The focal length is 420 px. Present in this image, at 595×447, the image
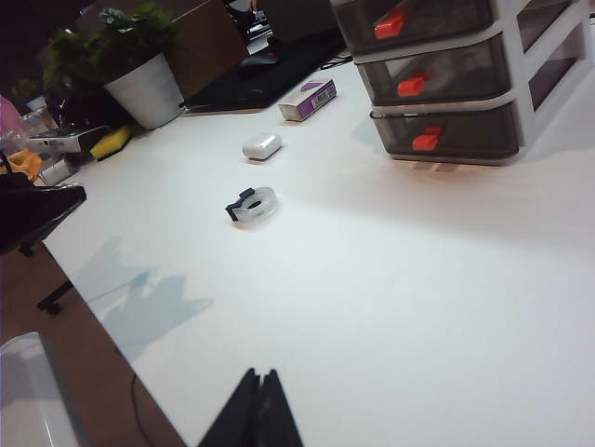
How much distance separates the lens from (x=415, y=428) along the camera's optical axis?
21.0 centimetres

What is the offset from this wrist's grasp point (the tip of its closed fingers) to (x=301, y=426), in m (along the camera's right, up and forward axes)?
(0.008, -0.077, 0.143)

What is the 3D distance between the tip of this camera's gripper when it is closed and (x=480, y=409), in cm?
15.3

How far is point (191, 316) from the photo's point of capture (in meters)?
0.36

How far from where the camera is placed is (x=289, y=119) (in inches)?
25.45

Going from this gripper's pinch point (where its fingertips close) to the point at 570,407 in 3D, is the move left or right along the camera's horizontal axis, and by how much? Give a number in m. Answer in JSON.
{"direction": "right", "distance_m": 0.128}

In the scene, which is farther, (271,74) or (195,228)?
(271,74)

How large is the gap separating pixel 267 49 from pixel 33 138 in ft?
2.09

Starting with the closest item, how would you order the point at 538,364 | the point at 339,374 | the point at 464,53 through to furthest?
the point at 538,364, the point at 339,374, the point at 464,53

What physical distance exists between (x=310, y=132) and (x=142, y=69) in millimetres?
582

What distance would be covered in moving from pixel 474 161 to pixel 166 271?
0.32 meters

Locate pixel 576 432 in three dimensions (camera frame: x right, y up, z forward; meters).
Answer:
(0.116, -0.089, 0.179)

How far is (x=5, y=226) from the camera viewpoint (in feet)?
1.04

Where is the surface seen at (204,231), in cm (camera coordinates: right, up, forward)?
(-11.3, -1.1, 48.3)

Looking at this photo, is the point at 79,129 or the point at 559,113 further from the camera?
the point at 79,129

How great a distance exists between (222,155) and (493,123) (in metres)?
0.43

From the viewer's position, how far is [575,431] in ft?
0.59

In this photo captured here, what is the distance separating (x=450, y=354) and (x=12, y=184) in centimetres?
35.5

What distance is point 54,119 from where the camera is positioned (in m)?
1.22

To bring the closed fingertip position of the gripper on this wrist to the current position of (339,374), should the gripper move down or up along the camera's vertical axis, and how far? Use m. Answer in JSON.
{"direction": "down", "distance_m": 0.054}

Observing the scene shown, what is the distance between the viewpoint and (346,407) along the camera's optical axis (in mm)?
235

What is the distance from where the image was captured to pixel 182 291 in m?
0.40

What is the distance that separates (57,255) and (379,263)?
531mm

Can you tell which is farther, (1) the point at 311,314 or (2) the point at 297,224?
(2) the point at 297,224

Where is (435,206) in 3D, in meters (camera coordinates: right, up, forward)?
(0.105, 0.013, 0.336)

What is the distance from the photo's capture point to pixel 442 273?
0.918 feet

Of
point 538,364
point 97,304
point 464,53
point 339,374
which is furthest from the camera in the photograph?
point 97,304
